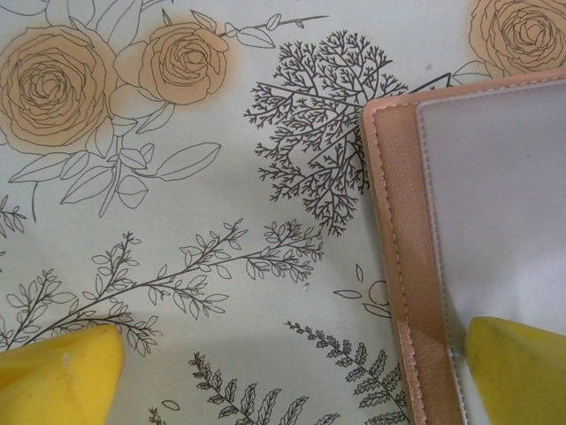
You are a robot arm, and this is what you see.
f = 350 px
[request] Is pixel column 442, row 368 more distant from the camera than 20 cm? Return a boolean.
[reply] False
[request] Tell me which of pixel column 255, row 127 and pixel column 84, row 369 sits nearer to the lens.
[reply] pixel column 84, row 369
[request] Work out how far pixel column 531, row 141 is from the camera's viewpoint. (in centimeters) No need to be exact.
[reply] 10
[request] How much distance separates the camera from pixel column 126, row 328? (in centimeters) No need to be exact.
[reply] 10
